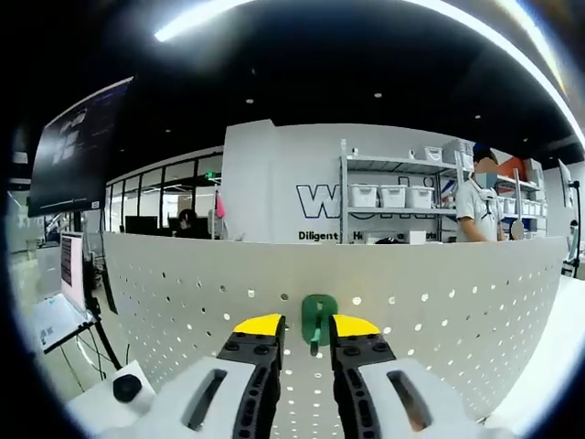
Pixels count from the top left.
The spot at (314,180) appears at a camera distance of 261 centimeters.
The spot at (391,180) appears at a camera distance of 253 centimeters.
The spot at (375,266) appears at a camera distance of 12 centimeters.
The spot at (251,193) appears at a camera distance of 263 centimeters.
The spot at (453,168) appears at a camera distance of 183 centimeters.
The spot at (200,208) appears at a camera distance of 339 centimeters.
